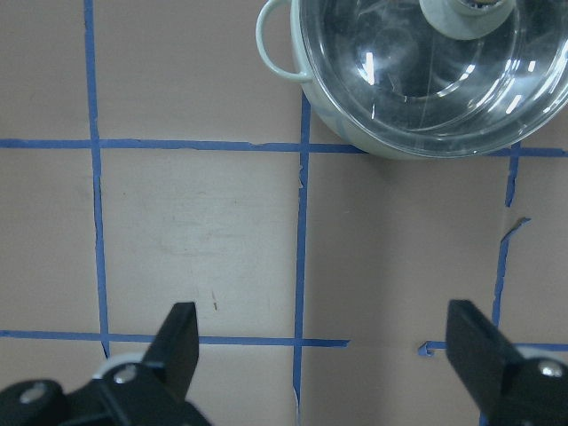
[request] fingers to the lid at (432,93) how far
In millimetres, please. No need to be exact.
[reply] 313 mm
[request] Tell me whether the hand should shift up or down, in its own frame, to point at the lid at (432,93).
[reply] up
